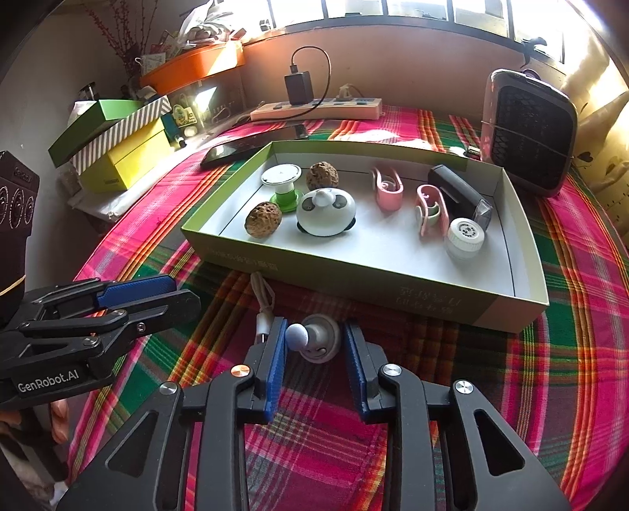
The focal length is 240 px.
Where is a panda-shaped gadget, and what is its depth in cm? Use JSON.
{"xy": [326, 214], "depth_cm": 17.3}
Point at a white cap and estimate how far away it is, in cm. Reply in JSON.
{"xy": [464, 238], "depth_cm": 13.6}
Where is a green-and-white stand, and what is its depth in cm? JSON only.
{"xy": [283, 185], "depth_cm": 18.3}
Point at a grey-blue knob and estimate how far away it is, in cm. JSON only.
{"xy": [320, 344], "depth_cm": 10.5}
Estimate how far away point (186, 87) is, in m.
0.39
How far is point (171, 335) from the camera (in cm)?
14.6
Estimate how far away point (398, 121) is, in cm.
33.9
